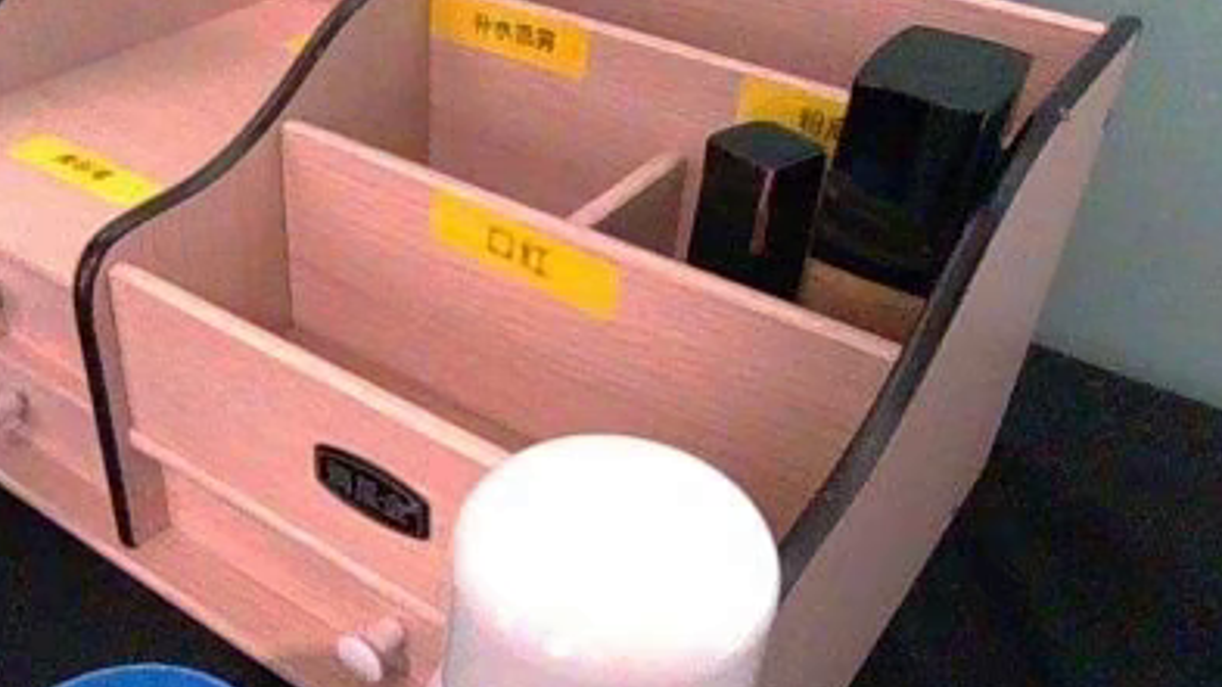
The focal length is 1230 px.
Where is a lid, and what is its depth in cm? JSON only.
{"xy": [614, 567], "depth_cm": 12.5}
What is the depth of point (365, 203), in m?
0.29
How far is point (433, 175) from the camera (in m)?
0.28
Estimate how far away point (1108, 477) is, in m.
0.36
